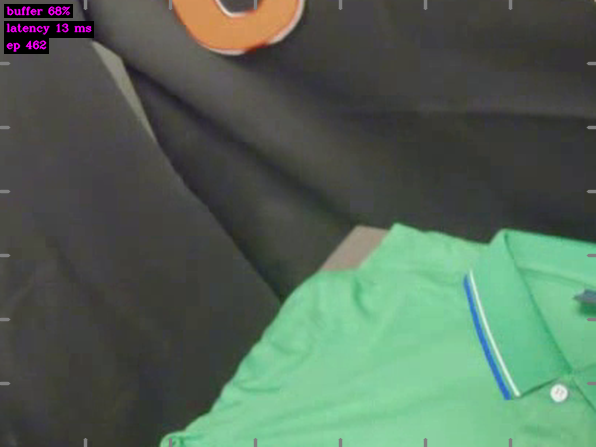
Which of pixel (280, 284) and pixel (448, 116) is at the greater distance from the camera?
pixel (280, 284)
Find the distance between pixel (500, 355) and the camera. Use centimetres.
~22.1 centimeters
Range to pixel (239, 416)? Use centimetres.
~26.9 centimeters
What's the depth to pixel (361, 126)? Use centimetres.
~70.9 centimeters
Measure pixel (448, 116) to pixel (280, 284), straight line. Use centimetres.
~62.1 centimeters
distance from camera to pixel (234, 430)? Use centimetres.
~26.2 centimeters
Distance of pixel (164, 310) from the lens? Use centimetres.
~91.7 centimeters
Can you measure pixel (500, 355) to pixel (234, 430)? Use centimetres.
~16.7 centimeters
